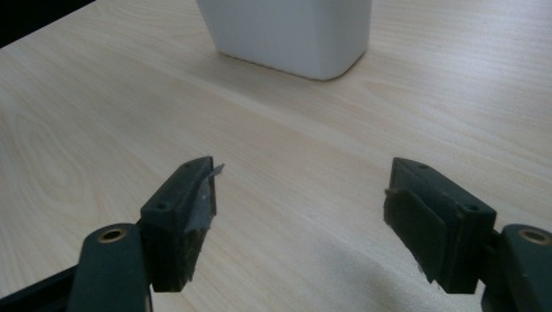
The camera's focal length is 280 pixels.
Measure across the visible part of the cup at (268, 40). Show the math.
Real size ≈ 14.3 cm
Opposite edges: (212, 40), (369, 40)
Size in pixels = 369 - 212 = 157 px
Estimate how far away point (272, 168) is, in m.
0.180
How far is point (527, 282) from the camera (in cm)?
5.1
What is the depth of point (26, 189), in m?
0.213
